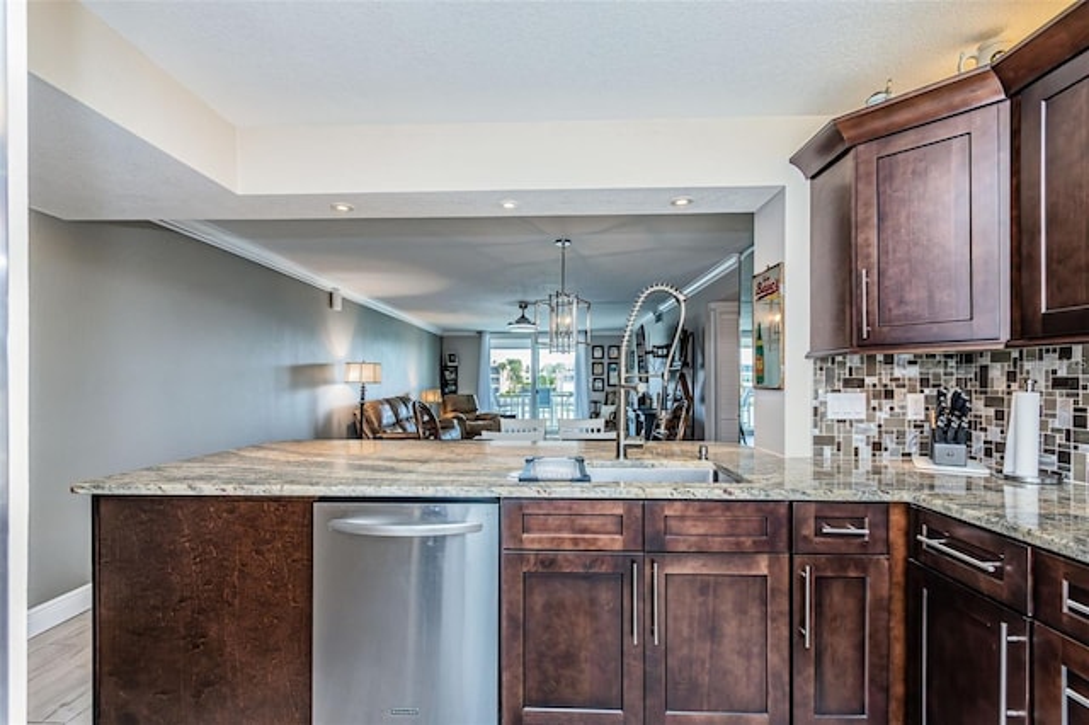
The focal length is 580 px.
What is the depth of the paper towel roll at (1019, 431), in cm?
189.4
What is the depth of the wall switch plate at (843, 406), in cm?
245.9
